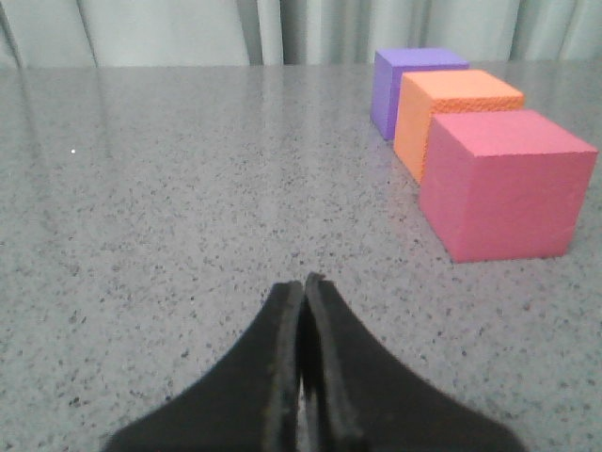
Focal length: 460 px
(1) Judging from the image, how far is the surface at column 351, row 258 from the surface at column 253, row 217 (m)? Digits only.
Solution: 0.069
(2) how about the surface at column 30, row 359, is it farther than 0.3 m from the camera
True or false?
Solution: false
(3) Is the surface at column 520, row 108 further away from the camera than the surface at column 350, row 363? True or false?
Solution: true
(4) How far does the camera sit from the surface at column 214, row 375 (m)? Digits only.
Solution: 0.072
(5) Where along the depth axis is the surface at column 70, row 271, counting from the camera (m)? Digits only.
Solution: 0.234
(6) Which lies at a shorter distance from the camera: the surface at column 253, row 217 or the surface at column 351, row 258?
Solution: surface at column 351, row 258
